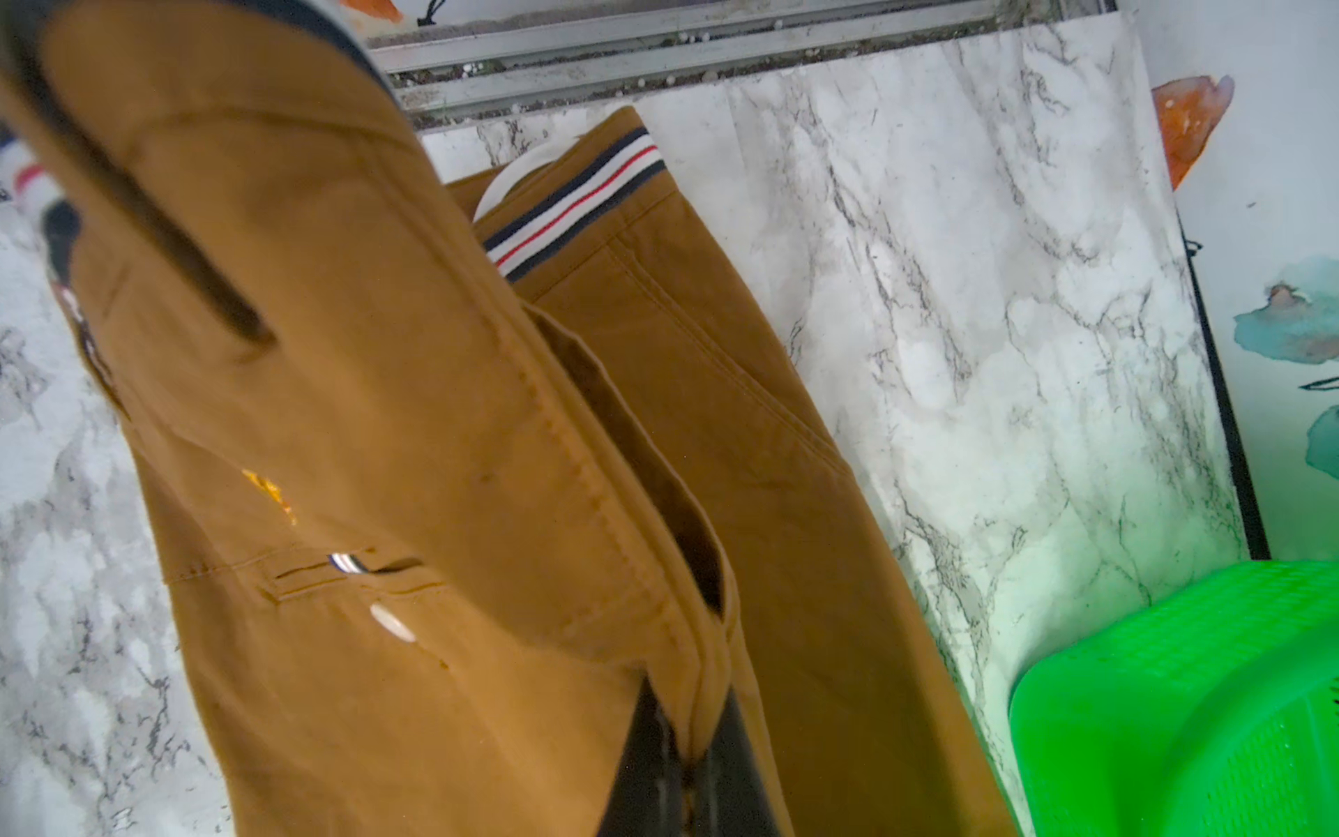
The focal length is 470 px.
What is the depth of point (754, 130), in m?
0.222
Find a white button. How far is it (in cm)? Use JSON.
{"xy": [383, 614], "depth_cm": 17.8}
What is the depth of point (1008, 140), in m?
0.251
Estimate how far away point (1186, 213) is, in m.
0.279
